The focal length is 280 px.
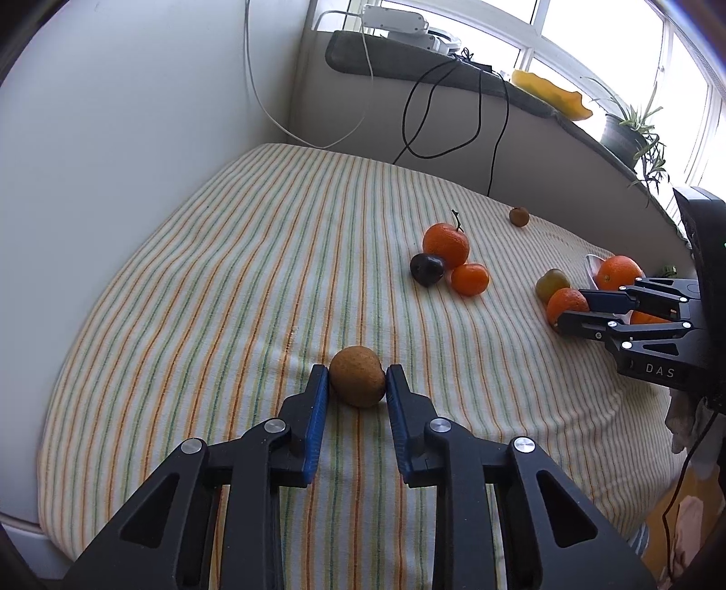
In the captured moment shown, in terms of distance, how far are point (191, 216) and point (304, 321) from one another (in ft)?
0.46

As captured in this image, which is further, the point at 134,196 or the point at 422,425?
the point at 134,196

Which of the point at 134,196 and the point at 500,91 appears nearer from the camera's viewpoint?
the point at 134,196

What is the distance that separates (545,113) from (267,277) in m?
0.54

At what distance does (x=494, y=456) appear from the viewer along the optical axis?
6.4cm

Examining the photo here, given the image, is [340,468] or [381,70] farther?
[381,70]

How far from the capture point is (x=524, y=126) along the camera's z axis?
365mm

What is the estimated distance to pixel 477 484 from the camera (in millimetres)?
52

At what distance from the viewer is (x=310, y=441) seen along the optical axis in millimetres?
73

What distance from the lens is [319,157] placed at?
1.006ft

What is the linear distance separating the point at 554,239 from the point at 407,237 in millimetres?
258

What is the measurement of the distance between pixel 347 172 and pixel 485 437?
0.937ft

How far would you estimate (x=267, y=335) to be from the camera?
0.14 meters

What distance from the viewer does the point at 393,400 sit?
0.315 ft

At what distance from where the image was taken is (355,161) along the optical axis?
0.32 metres

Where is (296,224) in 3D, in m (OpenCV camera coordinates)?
(-0.047, -0.059, 0.205)

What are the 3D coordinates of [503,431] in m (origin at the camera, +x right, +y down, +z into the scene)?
(0.075, 0.067, 0.118)

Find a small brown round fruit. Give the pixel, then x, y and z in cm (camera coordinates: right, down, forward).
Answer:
(357, 382), at (0.0, 3.3, 11.0)
